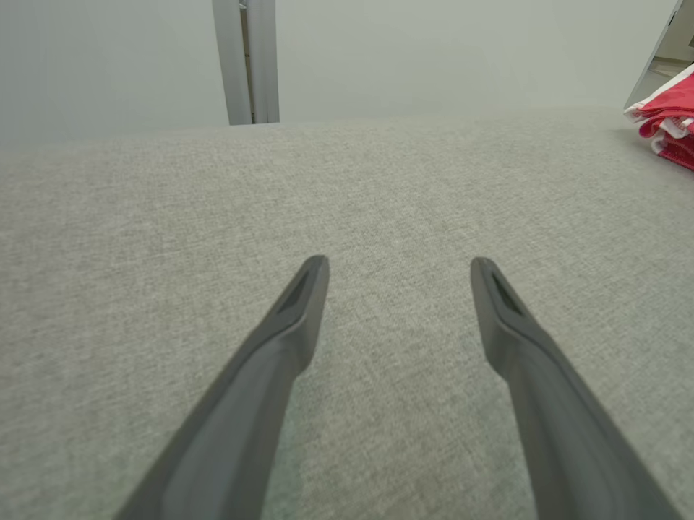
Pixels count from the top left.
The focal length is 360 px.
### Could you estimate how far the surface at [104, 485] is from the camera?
around 86 mm

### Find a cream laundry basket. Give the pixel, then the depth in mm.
I can't answer that: there isn't a cream laundry basket in the photo.

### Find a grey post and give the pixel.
[246, 62]

